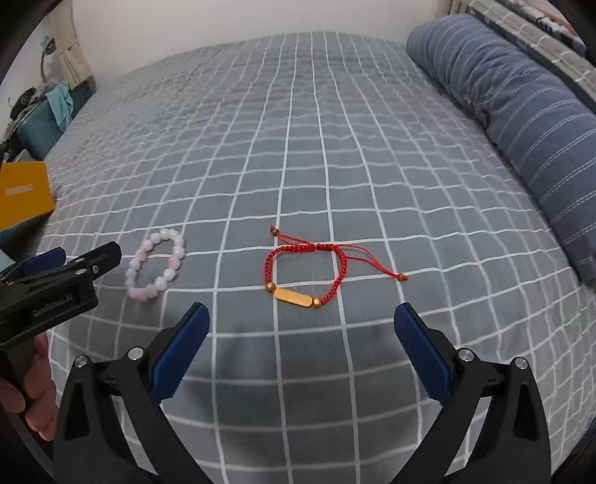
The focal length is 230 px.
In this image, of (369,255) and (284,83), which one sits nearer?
(369,255)

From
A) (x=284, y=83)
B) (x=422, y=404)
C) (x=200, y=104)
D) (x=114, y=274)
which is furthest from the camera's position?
(x=284, y=83)

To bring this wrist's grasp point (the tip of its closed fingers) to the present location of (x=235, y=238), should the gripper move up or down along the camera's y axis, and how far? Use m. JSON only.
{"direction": "up", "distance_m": 0.040}

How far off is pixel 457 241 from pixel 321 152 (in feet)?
0.649

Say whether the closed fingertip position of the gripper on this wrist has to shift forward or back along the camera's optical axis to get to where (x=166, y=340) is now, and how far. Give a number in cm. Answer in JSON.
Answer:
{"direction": "back", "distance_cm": 5.8}

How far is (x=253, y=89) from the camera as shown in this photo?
42.5 cm

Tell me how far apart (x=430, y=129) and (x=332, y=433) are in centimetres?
45.3

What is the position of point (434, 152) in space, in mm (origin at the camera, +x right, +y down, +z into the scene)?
(200, -138, 291)

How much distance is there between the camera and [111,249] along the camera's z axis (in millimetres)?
124

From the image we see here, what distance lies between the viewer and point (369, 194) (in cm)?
23.5

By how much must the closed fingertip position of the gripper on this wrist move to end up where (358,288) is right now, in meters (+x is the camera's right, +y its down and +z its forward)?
(0.042, 0.000, 0.046)

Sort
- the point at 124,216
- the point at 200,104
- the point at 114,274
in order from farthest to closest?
the point at 200,104
the point at 124,216
the point at 114,274

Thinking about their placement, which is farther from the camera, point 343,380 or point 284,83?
point 284,83

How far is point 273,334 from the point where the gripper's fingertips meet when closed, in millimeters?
49

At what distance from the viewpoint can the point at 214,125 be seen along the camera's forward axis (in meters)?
0.341

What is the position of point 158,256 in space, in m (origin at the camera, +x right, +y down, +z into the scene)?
(-0.145, 0.014, 0.194)

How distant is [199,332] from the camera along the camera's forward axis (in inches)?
3.71

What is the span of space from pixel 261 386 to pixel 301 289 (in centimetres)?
8.1

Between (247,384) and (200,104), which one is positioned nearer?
(247,384)

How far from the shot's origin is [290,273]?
18.4 centimetres

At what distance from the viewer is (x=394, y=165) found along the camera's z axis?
0.267 metres

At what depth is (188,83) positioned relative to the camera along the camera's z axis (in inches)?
19.69

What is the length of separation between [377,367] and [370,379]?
0.010 m

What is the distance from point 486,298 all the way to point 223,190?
0.974 feet

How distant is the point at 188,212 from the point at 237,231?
2.69 inches

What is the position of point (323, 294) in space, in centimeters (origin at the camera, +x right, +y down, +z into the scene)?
(1.5, 4.0, 17.4)

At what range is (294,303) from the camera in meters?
0.169
